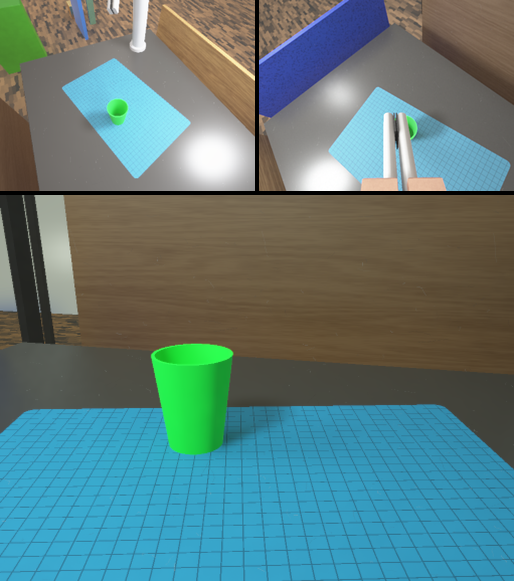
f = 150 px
> depth of point column 493, row 71
28.1 inches
> Which is nearer to the camera, would you say: point column 497, row 149 or point column 318, row 147?
point column 497, row 149
> Assess if point column 362, row 94 is at a larger distance from the camera than point column 467, row 170. True or false?
true
> Point column 260, row 151 closer than 10 inches to the lens? True or false?
false
> What's the distance to point column 349, row 117 from the camera position?
22.9 inches
